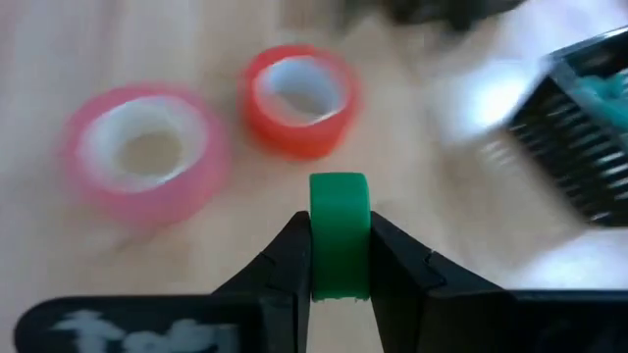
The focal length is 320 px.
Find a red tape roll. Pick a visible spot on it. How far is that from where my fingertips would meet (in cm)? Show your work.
Where the fingertips would meet: pixel (342, 230), depth ≈ 10.9 cm
Red tape roll: pixel (301, 87), depth ≈ 18.9 cm
Ahead = object depth - fingertip depth = 18.9 - 10.9 = 8.0 cm
Right of the fingertips ≈ -1.6 cm
Down from the fingertips ≈ -7.1 cm
Straight-line distance = sqrt(ahead^2 + right^2 + down^2) = sqrt(8.0^2 + (-1.6)^2 + (-7.1)^2) = 10.8 cm
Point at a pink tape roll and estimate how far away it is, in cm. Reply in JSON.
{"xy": [149, 200], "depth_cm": 12.7}
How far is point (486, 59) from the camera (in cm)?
25.2
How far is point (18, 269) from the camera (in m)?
0.125
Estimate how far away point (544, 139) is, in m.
0.195
